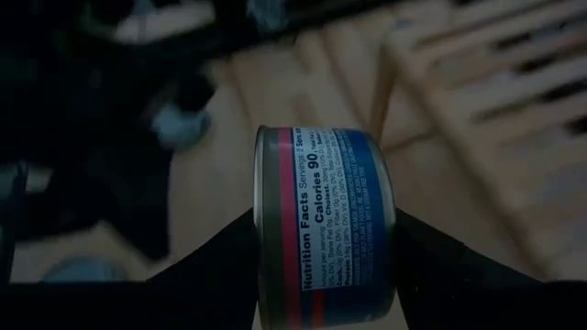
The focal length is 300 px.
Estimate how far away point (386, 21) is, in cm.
49.6
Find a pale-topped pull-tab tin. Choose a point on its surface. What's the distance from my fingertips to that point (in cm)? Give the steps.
Where the fingertips would meet: pixel (323, 217), depth ≈ 10.9 cm
Pale-topped pull-tab tin: pixel (325, 206), depth ≈ 8.7 cm
Ahead = object depth - fingertip depth = 8.7 - 10.9 = -2.2 cm
Right of the fingertips ≈ -0.2 cm
Down from the fingertips ≈ -0.7 cm
Straight-line distance = √(ahead² + right² + down²) = √((-2.2)² + (-0.2)² + (-0.7)²) = 2.3 cm
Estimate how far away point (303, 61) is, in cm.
47.2
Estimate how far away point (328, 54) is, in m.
0.474
